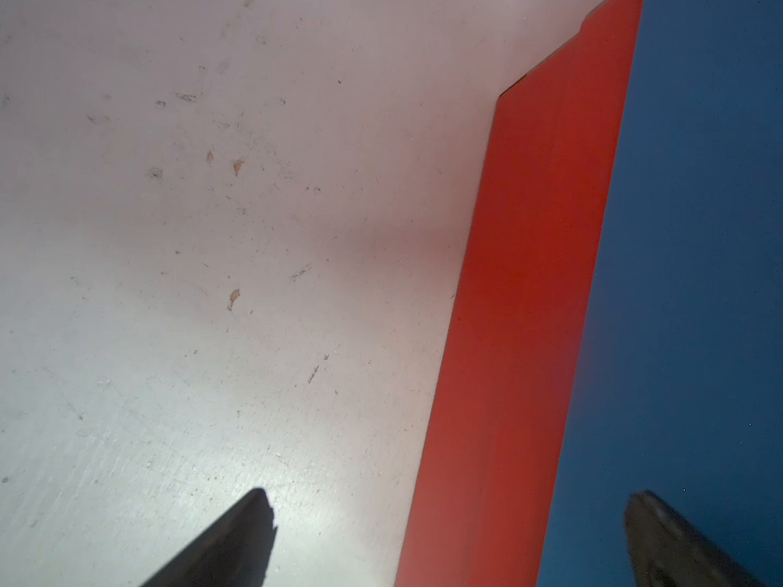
(1) Check the wrist cam and decide if the hand goes up or down to aim at the blue shoebox seen at x=767, y=266.
Solution: Up.
(2) State the lateral offset of the blue shoebox seen at x=767, y=266 with respect to the gripper tips.
Solution: 0.082 meters right.
(3) Please estimate how far the blue shoebox seen at x=767, y=266 lies ahead of the gripper tips along its pointing axis.
Solution: 0.024 meters.
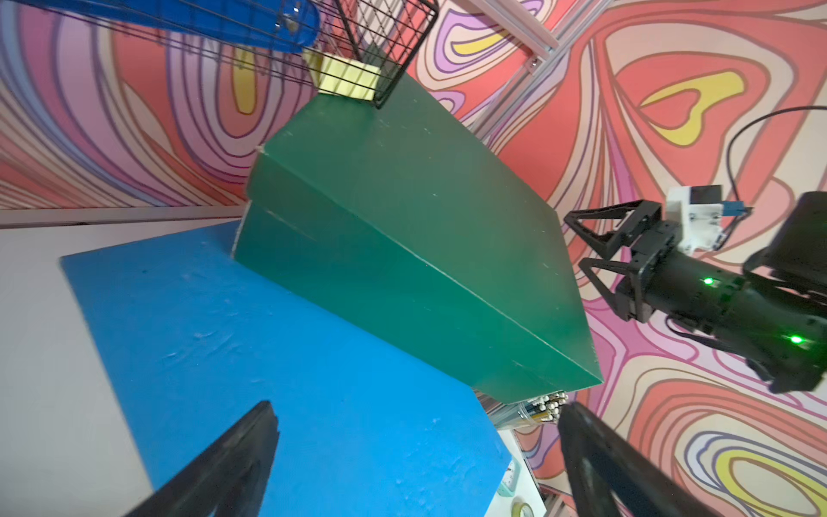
(4) State the lateral offset of the blue lid seen at x=268, y=349 with respect to the gripper tips.
Solution: 0.117 meters left.
(5) Please estimate how far the blue lid seen at x=268, y=349 lies ahead of the gripper tips along its pointing axis.
Solution: 0.111 meters.
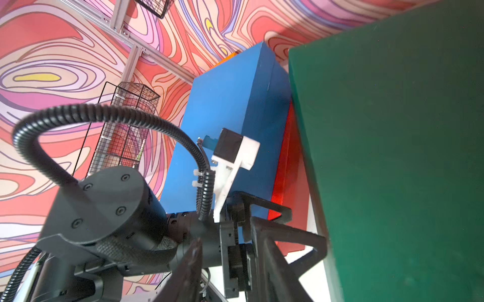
(6) State the lateral offset of the blue box seen at x=222, y=104 with respect to the gripper tips.
Solution: 0.027 meters left.
(7) Please estimate how far the blue box seen at x=222, y=104 lies ahead of the gripper tips along its pointing axis.
Solution: 0.285 meters.
